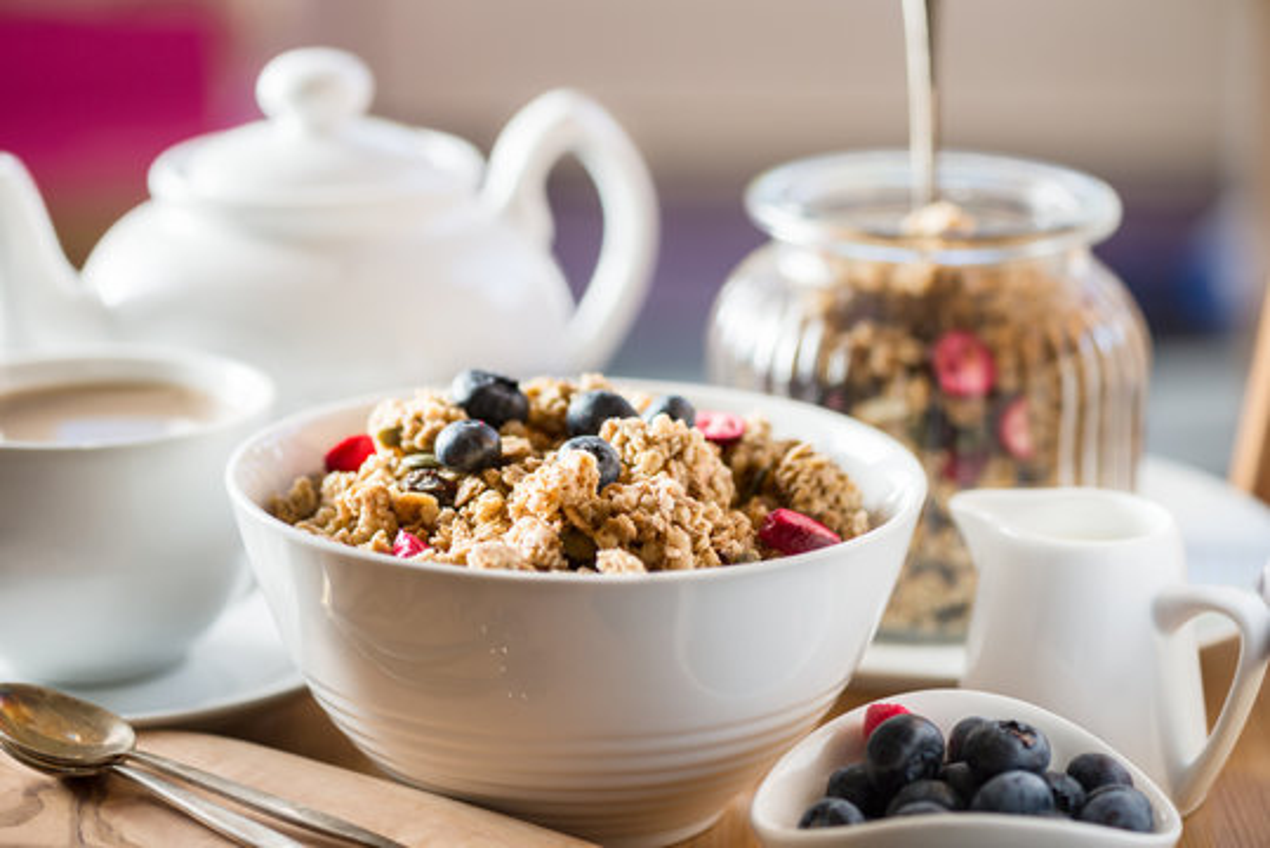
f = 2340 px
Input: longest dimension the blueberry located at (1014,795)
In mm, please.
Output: 15 millimetres
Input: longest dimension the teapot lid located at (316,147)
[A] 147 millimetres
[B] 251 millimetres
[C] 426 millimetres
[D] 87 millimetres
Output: D
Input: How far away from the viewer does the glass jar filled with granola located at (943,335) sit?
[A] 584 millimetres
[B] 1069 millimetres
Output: A
